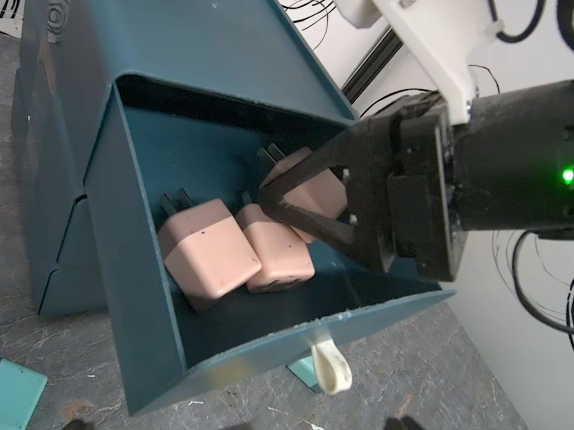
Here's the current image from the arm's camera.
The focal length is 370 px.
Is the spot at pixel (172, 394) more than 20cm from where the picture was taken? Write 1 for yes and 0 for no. 0
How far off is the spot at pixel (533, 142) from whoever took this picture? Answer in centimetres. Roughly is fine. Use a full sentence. Along the camera's viewing axis, the spot at pixel (533, 142) is 15cm out.
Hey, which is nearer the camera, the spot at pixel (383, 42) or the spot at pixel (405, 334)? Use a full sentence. Of the spot at pixel (405, 334) and the spot at pixel (383, 42), the one nearer the lens is the spot at pixel (405, 334).
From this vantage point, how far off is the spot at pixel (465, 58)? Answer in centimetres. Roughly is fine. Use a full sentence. From the viewpoint of this photo, the spot at pixel (465, 58) is 17cm away.
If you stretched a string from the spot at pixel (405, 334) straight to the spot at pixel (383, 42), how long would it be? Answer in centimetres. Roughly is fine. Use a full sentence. Taking depth into account, the spot at pixel (405, 334) and the spot at pixel (383, 42) are 57cm apart.
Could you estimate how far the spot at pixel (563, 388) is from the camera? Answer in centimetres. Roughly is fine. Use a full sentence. The camera is separated from the spot at pixel (563, 388) by 65cm.
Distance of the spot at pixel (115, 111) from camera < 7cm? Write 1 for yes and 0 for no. 0
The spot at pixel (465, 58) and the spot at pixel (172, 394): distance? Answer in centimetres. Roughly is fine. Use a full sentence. distance from the spot at pixel (465, 58) to the spot at pixel (172, 394) is roughly 17cm
